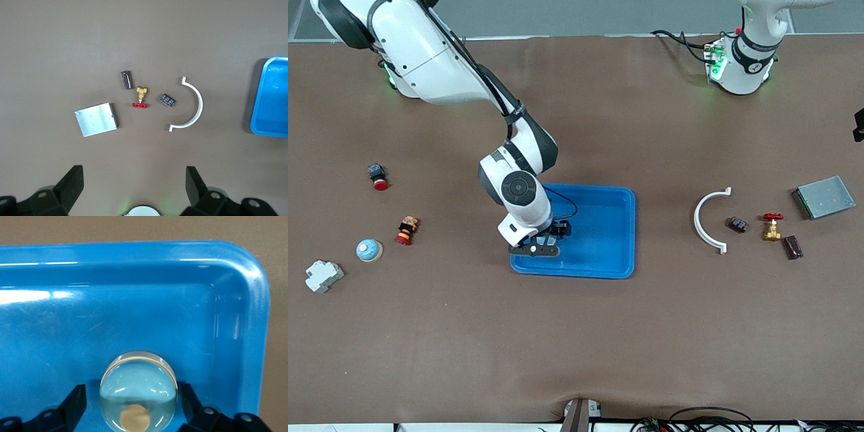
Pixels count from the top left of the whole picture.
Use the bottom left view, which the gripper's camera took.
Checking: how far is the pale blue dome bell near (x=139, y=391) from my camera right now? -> 0.117 meters.
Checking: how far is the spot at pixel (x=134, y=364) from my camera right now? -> 0.129 meters.
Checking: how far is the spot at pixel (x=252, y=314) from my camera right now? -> 0.109 meters.
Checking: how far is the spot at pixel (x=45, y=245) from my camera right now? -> 0.105 meters.
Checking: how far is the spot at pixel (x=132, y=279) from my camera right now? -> 0.131 meters.
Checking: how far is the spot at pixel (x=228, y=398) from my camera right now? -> 0.128 meters.
